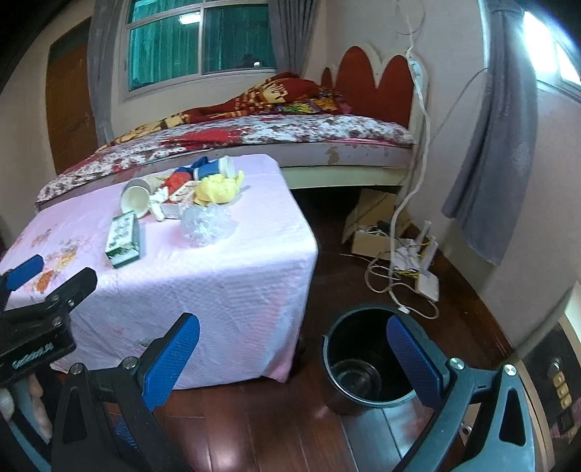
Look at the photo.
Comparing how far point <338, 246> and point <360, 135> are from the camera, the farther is point <338, 246>.
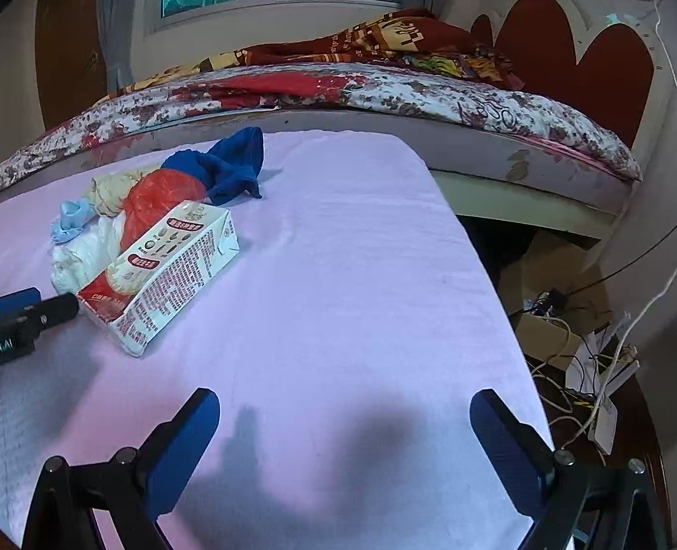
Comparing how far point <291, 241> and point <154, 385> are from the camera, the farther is point <291, 241>.
